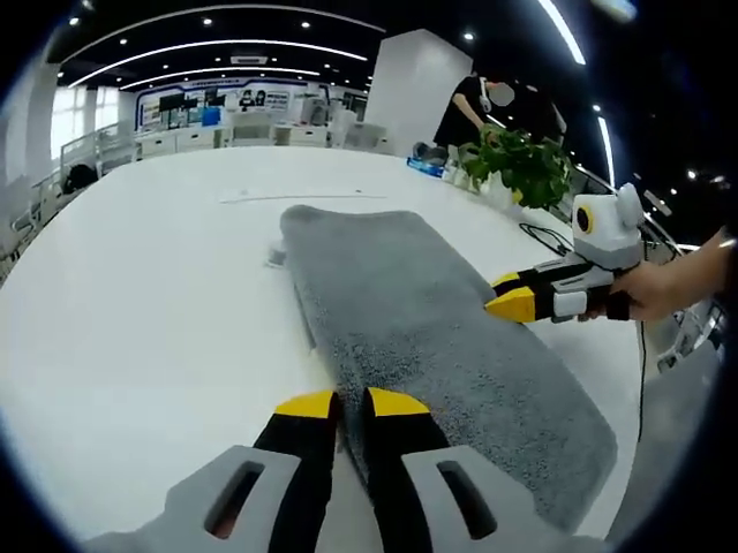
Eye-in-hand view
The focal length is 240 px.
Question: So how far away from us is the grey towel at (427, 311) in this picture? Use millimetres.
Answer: 171 millimetres

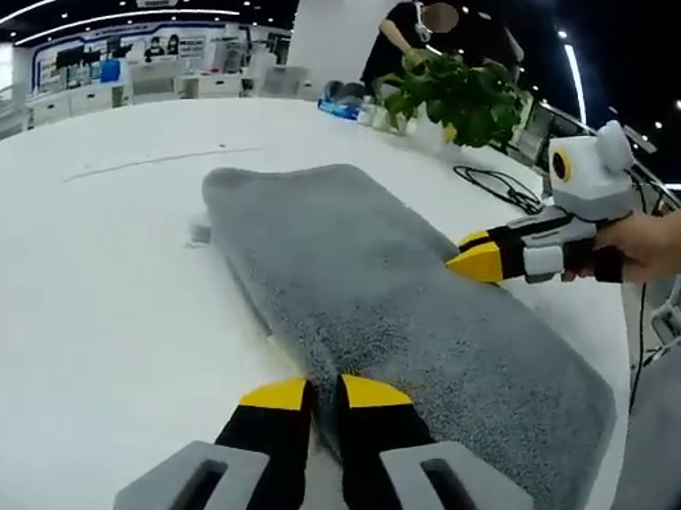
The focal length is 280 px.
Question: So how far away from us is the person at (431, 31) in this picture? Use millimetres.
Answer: 1217 millimetres

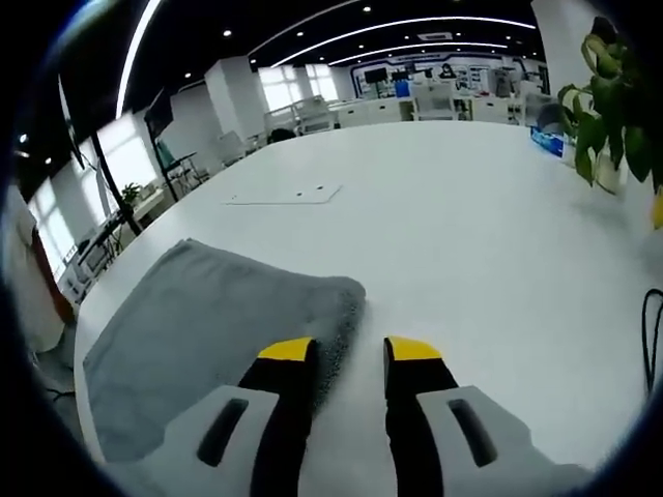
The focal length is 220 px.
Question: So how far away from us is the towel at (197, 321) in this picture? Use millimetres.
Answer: 163 millimetres

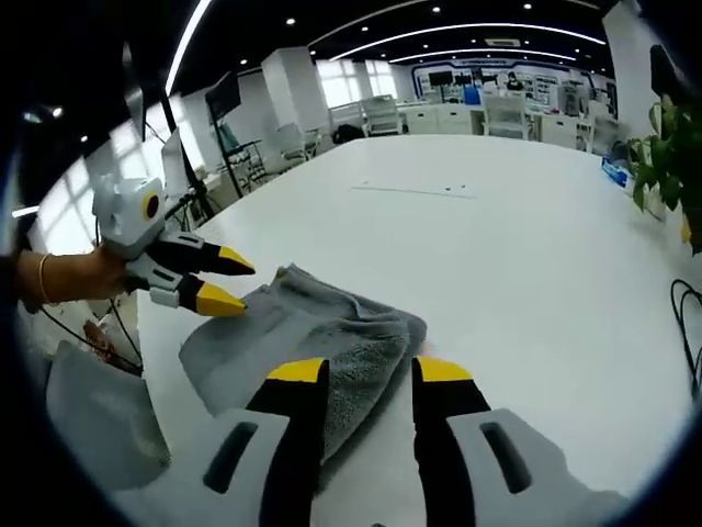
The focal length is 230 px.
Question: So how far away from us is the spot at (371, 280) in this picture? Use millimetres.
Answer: 273 millimetres

